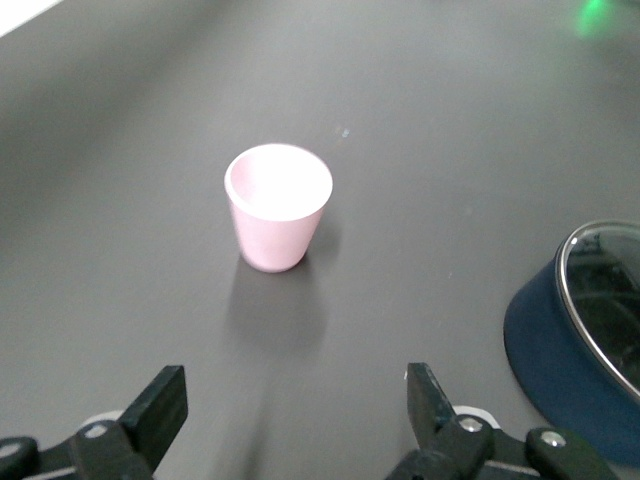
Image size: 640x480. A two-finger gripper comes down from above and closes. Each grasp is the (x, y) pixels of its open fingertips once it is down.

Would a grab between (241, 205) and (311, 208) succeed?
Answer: No

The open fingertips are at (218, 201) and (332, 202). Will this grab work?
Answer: Yes

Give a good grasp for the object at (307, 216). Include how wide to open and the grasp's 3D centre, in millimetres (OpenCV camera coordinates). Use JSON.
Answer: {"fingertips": [[218, 201], [334, 212]], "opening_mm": 90, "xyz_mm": [-36, -29, 301]}

